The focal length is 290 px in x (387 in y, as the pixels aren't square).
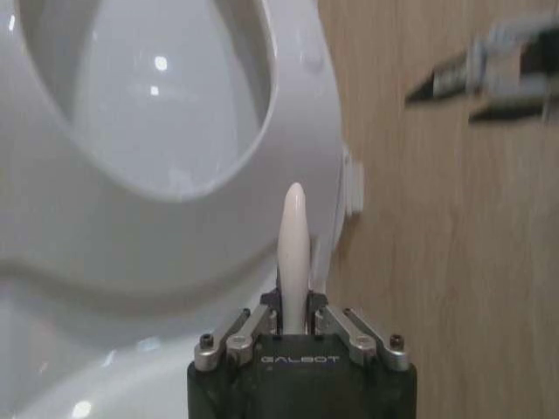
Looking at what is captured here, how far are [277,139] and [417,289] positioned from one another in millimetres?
486

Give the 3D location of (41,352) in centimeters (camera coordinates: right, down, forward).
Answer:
(-17.7, 7.5, 21.0)

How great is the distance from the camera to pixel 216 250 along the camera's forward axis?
259 millimetres

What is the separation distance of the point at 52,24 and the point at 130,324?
208 millimetres

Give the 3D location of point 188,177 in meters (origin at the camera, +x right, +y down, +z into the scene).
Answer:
(-0.097, -0.030, 0.298)

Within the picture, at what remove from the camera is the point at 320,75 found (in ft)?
1.020

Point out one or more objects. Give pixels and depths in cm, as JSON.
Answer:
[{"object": "brush", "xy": [294, 248], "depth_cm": 18.2}]

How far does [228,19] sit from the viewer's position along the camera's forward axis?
1.121 feet

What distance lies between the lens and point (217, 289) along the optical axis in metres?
0.278

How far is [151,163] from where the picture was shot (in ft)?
0.930

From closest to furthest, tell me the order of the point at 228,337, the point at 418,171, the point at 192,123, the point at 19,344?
the point at 228,337 < the point at 19,344 < the point at 192,123 < the point at 418,171

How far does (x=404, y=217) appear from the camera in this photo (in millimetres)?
633

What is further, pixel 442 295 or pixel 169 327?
pixel 442 295

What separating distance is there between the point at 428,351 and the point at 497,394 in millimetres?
126

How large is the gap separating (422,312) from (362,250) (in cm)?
18.4

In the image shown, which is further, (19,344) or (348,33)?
(348,33)

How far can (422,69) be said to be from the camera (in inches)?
23.12

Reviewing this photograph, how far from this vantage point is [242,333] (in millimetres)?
133
